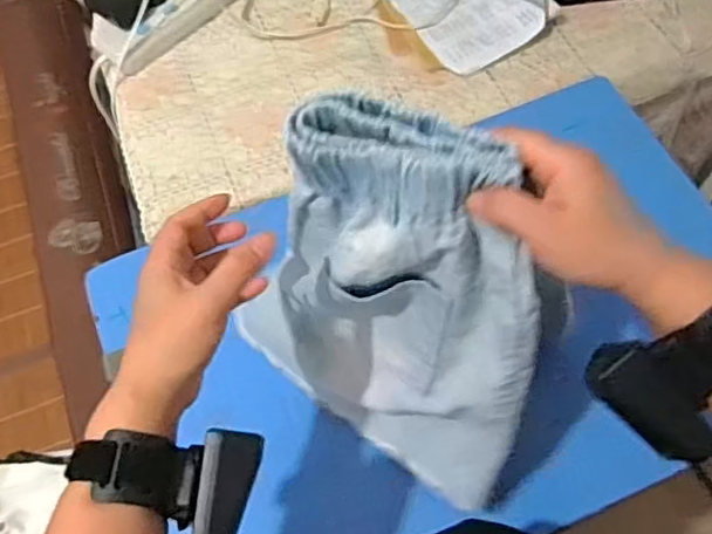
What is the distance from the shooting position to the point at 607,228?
0.368 metres

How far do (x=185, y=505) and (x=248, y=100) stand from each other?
0.565 metres

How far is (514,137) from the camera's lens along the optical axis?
379mm

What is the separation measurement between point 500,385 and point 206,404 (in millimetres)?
285

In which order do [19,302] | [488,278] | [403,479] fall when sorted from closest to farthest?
[488,278]
[403,479]
[19,302]

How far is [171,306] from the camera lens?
0.385 m

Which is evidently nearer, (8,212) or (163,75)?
(163,75)

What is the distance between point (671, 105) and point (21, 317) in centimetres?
99.6

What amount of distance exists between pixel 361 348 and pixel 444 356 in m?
0.110

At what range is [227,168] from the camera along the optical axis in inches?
31.06

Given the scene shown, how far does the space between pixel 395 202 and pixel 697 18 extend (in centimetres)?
66.8

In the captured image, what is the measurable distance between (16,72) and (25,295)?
0.481 m

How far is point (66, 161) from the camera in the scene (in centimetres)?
121.1

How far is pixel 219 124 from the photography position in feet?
2.695

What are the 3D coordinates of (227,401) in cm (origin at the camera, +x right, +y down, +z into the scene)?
(-11.5, 12.0, 63.8)

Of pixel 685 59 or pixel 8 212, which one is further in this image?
pixel 8 212

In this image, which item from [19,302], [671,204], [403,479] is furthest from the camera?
[19,302]

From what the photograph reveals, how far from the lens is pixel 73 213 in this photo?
46.32 inches

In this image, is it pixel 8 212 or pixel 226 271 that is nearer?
pixel 226 271

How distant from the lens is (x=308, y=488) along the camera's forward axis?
605 mm

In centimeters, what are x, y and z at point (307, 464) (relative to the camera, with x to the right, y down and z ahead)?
(-4.2, 17.0, 61.4)

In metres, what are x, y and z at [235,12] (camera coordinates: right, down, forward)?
(-0.149, -0.316, 0.881)

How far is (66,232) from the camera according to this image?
1.163 m
